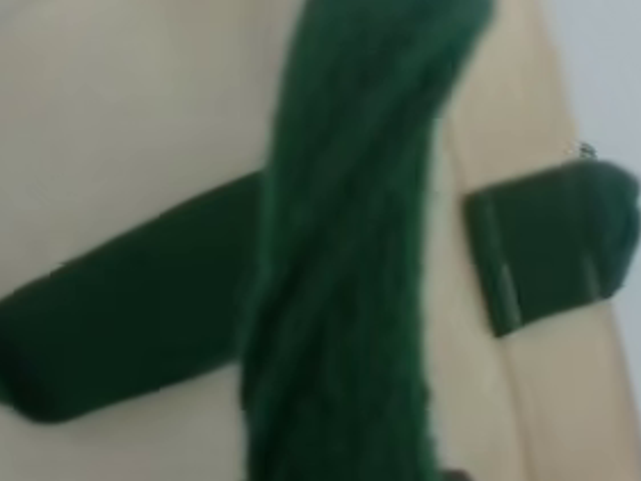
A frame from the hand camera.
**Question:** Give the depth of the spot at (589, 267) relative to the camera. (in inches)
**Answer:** 17.3 inches

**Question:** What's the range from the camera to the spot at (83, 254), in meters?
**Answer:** 0.427 meters

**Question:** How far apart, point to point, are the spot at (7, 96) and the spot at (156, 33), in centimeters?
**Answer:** 5.1 centimeters

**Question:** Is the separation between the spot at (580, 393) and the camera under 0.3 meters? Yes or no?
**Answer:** no

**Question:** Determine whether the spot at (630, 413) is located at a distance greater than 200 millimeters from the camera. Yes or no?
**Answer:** yes

